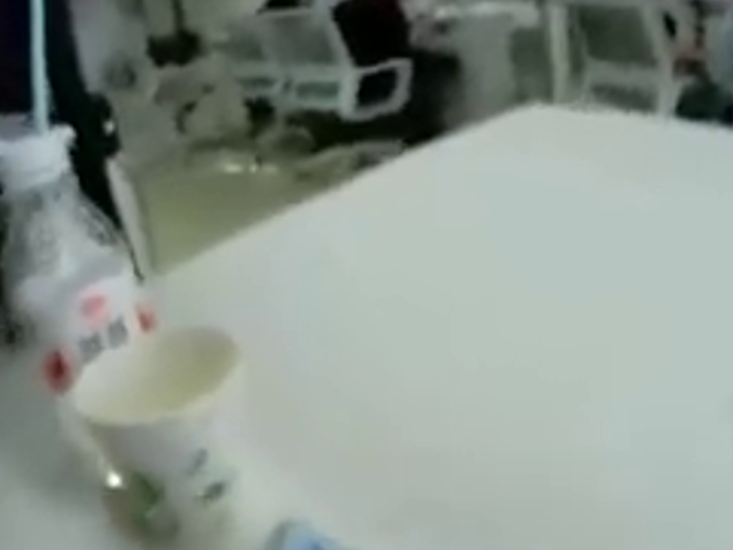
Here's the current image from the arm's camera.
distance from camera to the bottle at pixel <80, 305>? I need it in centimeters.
About 26.1 cm.
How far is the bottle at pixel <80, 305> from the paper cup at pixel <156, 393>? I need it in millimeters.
About 51 mm.
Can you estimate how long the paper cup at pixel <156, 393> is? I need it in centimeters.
About 8.5 cm.
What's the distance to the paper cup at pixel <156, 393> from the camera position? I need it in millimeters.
About 261 mm.
